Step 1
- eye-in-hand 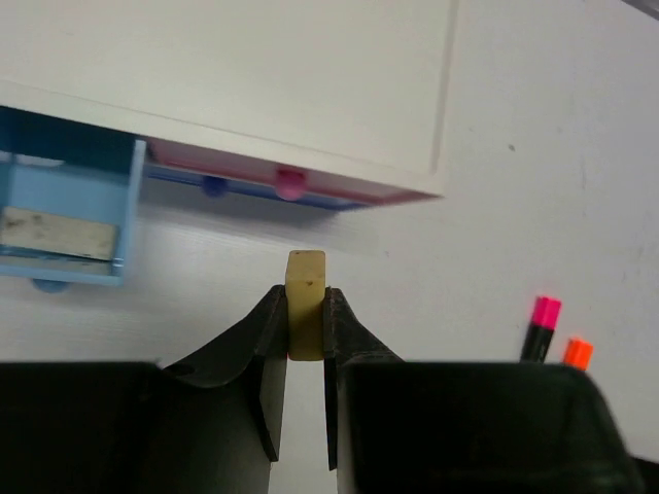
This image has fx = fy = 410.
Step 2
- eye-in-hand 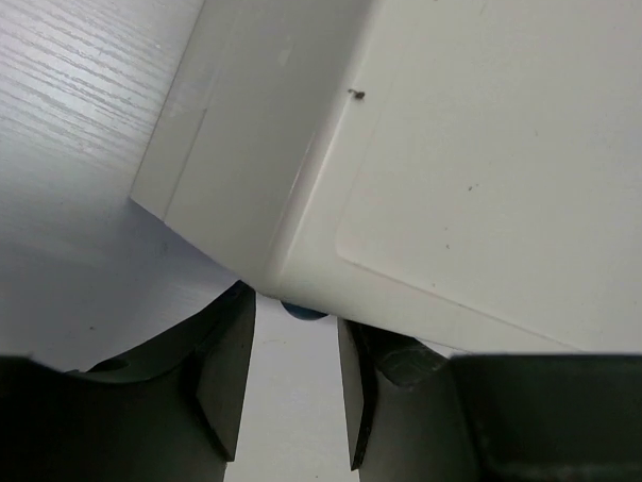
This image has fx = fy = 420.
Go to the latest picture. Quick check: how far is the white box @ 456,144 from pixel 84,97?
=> 172 millimetres
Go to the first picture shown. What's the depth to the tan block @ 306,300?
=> 131 millimetres
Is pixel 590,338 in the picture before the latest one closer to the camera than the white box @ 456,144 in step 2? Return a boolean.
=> false
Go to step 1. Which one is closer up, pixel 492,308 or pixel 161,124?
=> pixel 161,124
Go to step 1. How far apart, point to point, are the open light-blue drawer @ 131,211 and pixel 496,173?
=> 373 millimetres
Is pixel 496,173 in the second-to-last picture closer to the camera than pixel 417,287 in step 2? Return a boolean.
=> false
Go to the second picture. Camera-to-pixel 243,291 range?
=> 132 millimetres
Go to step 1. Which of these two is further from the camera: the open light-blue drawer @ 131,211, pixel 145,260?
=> pixel 145,260
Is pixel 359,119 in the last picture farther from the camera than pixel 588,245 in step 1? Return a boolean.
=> false
